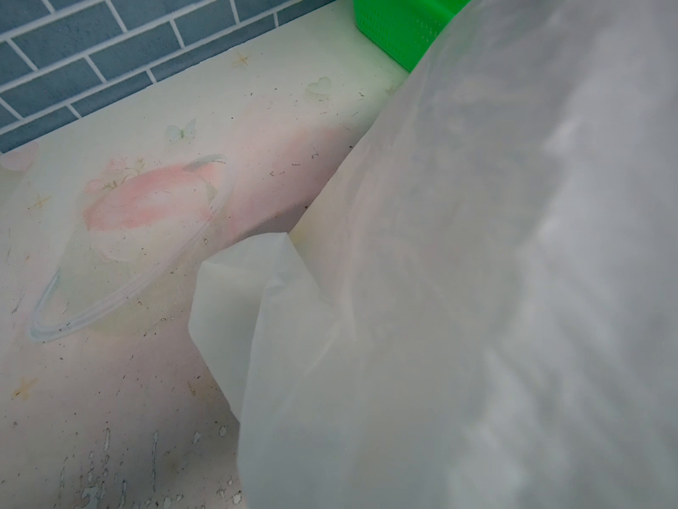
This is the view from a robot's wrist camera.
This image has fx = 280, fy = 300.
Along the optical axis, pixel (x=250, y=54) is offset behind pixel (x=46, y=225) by 4.8 inches.
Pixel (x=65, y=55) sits 14.2 inches from the camera.
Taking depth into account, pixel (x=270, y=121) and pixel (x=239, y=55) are 5.6 inches apart.
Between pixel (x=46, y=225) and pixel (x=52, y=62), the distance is 8.1 inches.
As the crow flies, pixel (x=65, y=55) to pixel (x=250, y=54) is 9.4 inches.
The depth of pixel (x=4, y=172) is 13.9 inches.
